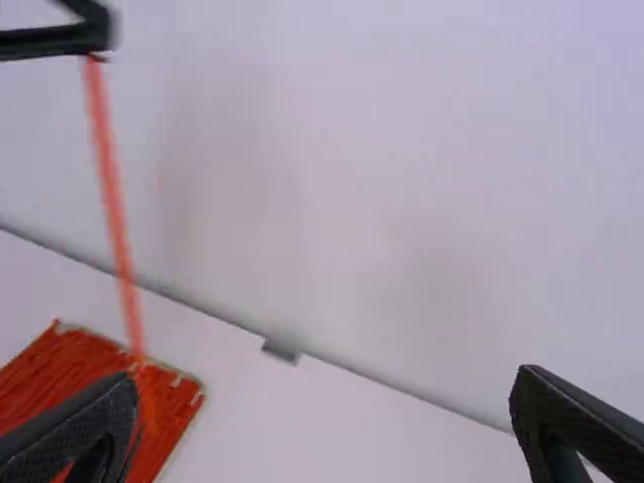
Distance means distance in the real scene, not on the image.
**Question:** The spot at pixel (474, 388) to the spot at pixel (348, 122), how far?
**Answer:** 47.7 cm

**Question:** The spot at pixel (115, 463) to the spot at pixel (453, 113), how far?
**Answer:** 45.5 cm

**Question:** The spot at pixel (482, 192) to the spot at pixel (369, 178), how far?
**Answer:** 14.0 cm

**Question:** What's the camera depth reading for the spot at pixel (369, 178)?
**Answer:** 51.0 cm

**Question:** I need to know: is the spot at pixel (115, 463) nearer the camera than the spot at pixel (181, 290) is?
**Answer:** Yep

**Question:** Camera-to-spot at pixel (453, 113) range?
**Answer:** 44.6 cm

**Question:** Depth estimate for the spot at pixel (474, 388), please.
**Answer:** 65.0 cm

